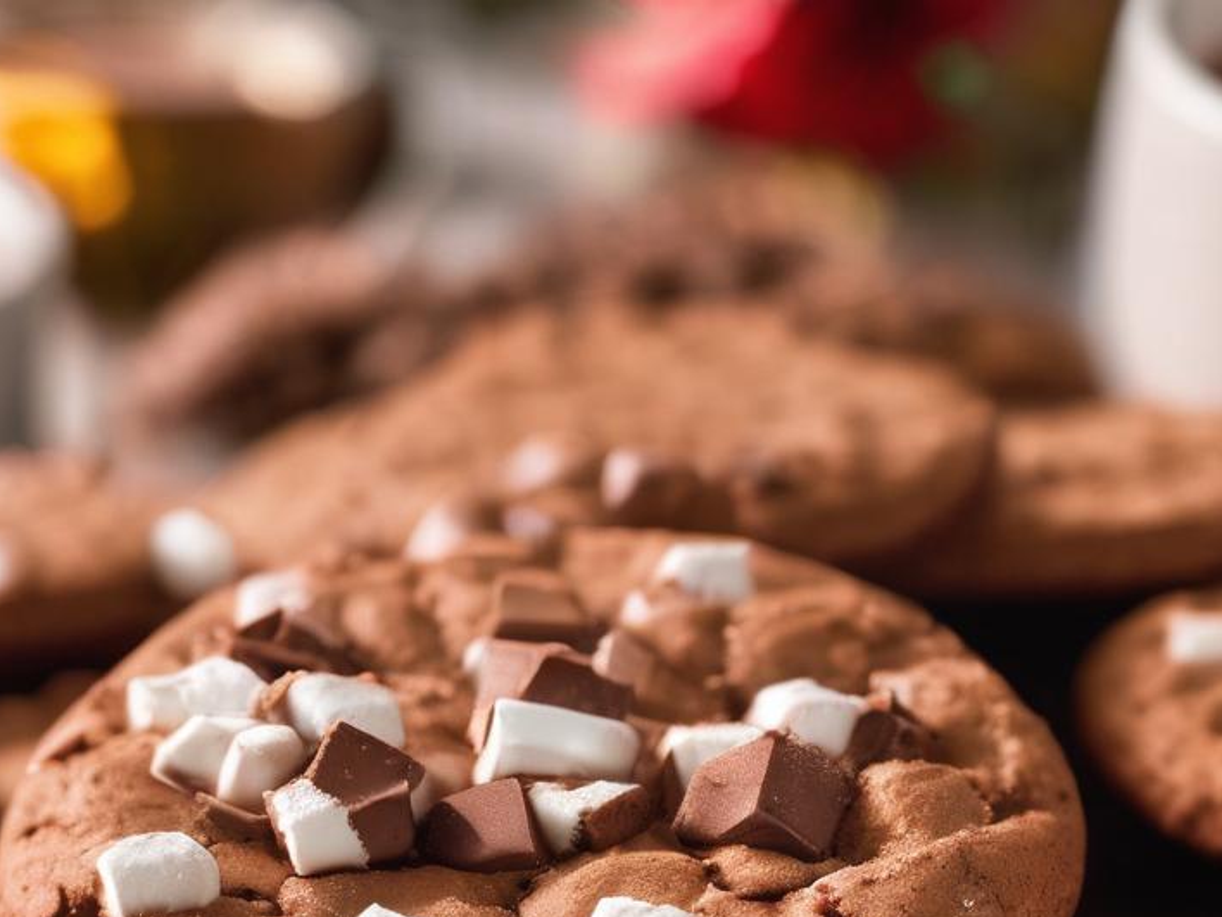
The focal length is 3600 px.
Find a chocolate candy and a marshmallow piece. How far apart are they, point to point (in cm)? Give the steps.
Chocolate candy: at (767, 798), depth ~ 30.0 cm
Marshmallow piece: at (554, 743), depth ~ 30.7 cm
Gap in the image plane ~ 1.8 cm
Depth gap = 30.7 - 30.0 = 0.7 cm
Distance = sqrt(gap in the image plane**2 + depth gap**2) = sqrt(1.8**2 + 0.7**2) = 1.9 cm
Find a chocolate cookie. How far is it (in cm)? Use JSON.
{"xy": [535, 859], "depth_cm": 30.3}
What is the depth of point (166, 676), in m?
0.325
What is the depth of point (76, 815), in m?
0.311
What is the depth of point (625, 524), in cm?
35.6
